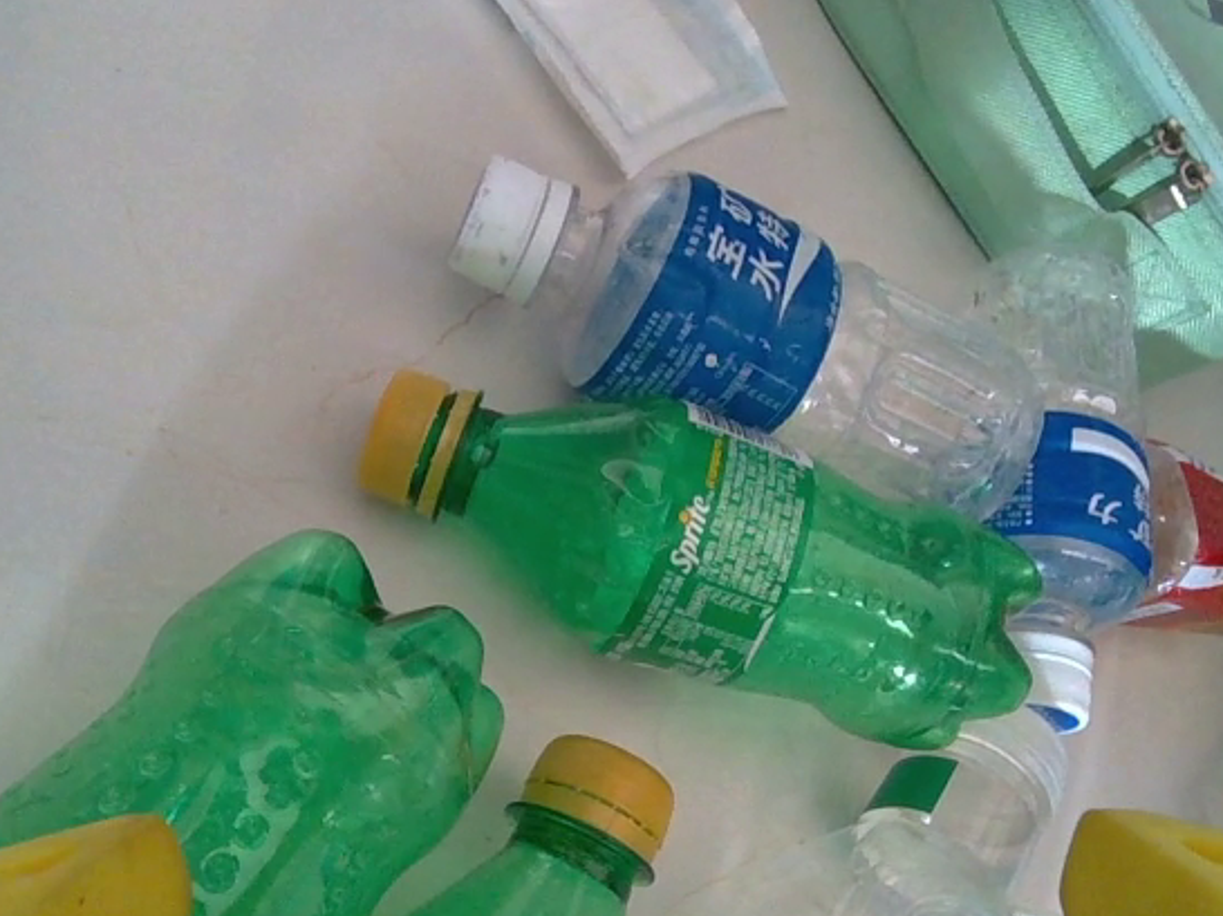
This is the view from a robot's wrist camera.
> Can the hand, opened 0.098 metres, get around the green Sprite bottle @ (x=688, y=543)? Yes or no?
yes
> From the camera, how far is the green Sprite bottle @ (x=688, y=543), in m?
0.182 metres
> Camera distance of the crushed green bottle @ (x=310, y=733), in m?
0.136 metres
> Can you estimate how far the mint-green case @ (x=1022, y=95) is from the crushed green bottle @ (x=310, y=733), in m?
0.329 metres
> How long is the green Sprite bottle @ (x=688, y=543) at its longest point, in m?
0.154 metres
